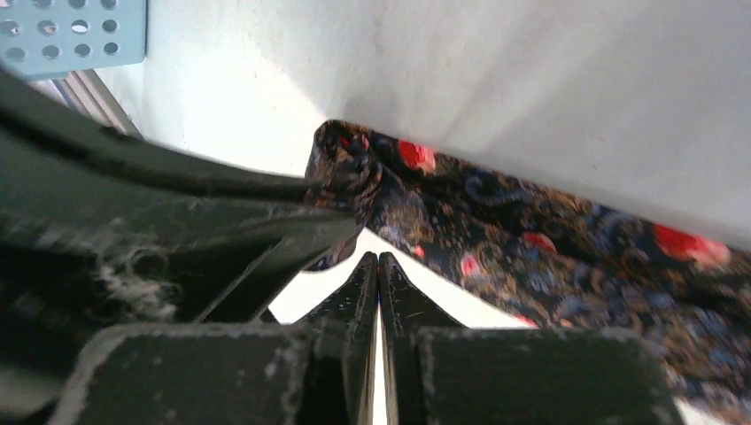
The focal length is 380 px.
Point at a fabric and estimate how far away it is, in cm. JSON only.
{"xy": [564, 260], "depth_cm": 11.9}
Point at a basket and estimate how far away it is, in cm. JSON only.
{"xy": [64, 35], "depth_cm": 21.3}
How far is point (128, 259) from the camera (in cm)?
8.2
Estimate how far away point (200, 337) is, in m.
0.034
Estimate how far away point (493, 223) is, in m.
0.138
